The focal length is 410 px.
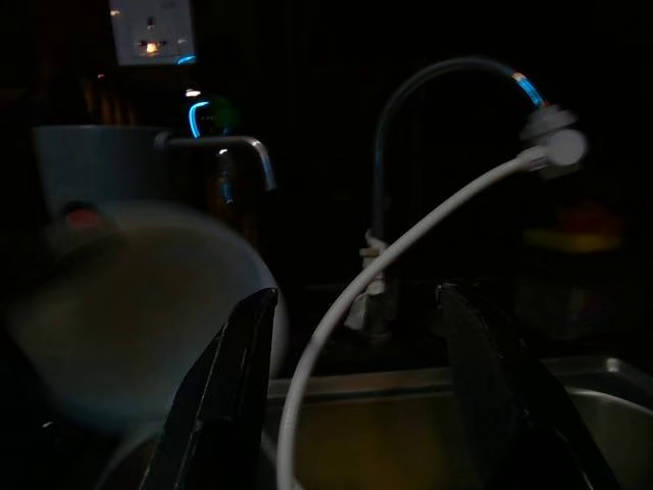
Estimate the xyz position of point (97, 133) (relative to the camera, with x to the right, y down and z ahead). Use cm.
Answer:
(-18.2, -7.9, 32.0)

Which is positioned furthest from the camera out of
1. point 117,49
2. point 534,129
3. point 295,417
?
point 117,49

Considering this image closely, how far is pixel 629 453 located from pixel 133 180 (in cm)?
50.7

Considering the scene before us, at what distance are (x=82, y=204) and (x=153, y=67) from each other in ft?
0.66

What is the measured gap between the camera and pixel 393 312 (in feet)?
1.38

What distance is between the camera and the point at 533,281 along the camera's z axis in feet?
1.62

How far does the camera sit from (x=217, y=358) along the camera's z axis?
77mm

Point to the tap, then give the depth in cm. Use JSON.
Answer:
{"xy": [446, 65], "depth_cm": 38.3}

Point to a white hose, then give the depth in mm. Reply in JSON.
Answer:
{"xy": [324, 325], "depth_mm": 312}

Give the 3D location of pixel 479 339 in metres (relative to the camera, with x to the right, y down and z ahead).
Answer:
(0.030, 0.021, 0.083)

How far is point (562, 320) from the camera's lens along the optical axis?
469 mm

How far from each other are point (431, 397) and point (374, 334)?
0.09 metres

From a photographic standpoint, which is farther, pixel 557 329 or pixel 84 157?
pixel 557 329

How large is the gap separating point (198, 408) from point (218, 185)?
0.36m

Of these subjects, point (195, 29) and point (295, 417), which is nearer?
point (295, 417)

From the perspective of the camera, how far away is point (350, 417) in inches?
16.22

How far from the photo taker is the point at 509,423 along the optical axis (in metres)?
0.07

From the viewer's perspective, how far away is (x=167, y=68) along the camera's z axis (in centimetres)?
45.0

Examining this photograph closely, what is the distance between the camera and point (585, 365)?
0.45 m
